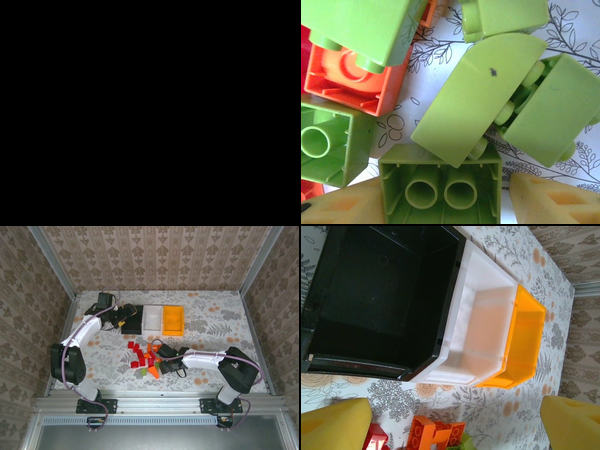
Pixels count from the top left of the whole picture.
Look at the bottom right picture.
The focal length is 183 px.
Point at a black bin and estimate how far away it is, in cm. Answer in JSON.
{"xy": [385, 296], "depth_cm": 22.7}
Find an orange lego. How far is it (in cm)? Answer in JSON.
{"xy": [427, 434], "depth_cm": 25.3}
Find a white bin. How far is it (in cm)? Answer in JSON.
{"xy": [483, 328], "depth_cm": 30.9}
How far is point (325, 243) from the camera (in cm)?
12.4
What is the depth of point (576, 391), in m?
0.677
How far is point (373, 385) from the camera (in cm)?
23.1
